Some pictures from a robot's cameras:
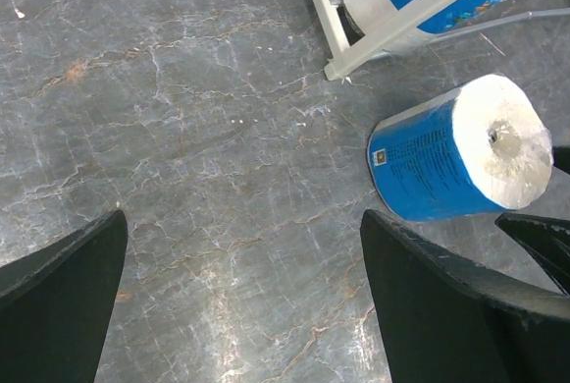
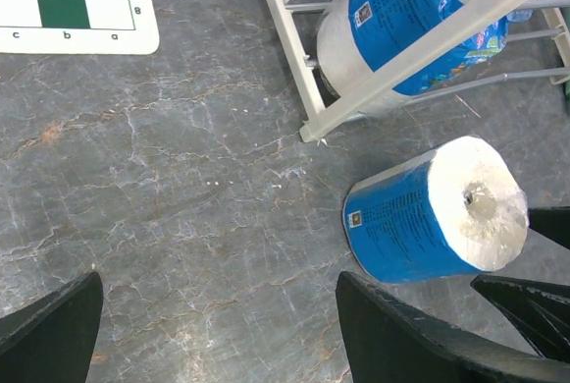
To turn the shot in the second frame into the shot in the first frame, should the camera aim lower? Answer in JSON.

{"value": "yes"}

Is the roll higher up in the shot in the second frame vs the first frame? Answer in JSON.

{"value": "no"}

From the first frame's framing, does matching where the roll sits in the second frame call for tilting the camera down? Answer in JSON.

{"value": "no"}

